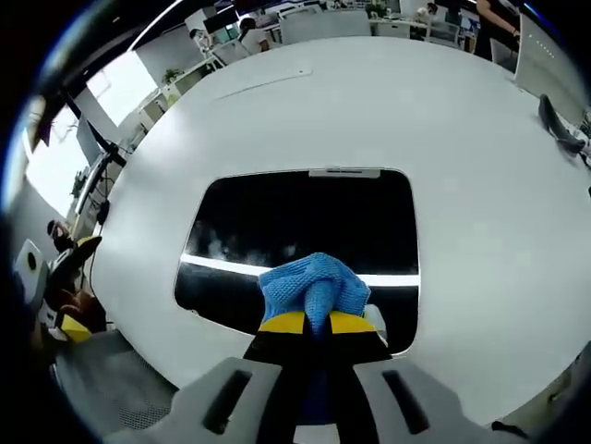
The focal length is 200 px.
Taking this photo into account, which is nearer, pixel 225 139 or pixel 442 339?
pixel 442 339

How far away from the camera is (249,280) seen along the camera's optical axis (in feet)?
0.509

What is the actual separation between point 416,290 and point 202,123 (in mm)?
488

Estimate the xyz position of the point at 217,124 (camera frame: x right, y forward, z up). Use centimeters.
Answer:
(-18.0, 32.7, 20.2)

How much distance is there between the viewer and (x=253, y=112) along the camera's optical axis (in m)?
0.308

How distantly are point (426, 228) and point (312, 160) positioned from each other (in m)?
0.136

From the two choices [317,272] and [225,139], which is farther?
[225,139]

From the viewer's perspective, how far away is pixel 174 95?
2.412 metres

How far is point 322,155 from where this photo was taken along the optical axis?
0.680 feet

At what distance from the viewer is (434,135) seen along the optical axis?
0.187 metres

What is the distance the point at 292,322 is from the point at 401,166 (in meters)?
0.175

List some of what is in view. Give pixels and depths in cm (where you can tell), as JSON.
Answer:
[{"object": "crumpled blue cleaning cloth", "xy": [312, 285], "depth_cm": 10.4}, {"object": "dark rectangular mirror", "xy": [304, 217]}]

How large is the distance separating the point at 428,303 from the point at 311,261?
0.097 meters

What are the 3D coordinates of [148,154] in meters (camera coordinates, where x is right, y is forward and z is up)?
(-0.466, 0.403, 0.204)

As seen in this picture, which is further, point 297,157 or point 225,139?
point 225,139

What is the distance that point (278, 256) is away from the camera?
0.159m

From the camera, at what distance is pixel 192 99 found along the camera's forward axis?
546 mm

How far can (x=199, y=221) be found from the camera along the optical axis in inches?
8.00
